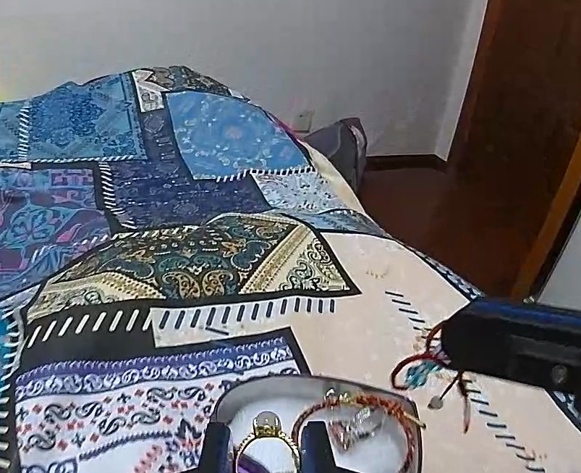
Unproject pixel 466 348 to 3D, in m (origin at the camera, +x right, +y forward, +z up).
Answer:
(0.051, 0.118, -0.030)

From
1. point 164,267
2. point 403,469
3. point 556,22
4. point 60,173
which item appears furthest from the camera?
point 556,22

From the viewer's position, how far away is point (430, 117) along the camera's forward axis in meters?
2.102

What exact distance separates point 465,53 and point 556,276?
4.246ft

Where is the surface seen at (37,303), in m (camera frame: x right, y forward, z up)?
(-0.165, 0.256, -0.038)

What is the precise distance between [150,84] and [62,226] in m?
0.364

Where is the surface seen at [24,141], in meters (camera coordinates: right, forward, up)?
(-0.393, 0.579, 0.162)

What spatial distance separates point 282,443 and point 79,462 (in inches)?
3.89

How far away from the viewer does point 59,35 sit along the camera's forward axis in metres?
1.123

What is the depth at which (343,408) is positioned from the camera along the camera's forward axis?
0.204m

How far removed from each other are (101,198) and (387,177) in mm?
1704

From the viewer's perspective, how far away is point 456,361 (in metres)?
0.120

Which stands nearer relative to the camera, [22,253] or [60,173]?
[22,253]

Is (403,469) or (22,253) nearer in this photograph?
(403,469)

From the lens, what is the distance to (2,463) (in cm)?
15.5

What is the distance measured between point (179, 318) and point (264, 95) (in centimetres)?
147.7

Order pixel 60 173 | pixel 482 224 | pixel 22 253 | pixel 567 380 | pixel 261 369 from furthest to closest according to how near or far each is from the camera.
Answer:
pixel 482 224 → pixel 60 173 → pixel 22 253 → pixel 261 369 → pixel 567 380

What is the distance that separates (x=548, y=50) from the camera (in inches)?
59.35

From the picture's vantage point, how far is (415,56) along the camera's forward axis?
6.039 feet

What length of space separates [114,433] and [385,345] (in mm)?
180

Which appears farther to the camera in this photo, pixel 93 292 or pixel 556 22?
pixel 556 22

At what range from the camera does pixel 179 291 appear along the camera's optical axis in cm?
27.4

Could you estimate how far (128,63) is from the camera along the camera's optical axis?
1.293 meters
